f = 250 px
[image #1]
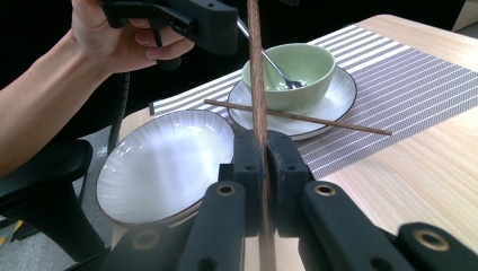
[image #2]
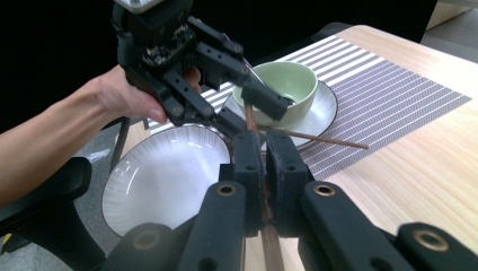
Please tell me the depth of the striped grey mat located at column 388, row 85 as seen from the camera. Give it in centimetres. Around 40.1cm.
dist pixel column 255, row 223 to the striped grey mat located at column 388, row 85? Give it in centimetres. Around 41.7cm.
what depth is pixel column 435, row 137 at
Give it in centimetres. Around 31.5cm.
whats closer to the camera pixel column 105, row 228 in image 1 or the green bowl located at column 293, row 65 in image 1 The green bowl located at column 293, row 65 in image 1.
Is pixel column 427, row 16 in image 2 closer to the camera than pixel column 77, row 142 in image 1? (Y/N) N.
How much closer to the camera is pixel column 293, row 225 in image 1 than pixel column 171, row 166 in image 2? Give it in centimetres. 29.5cm.
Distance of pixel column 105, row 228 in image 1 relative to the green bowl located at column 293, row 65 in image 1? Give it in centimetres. Around 115.9cm.
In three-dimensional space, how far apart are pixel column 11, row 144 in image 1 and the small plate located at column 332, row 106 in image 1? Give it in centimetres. Around 39.7cm.
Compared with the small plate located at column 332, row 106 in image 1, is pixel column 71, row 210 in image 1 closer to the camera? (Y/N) N.
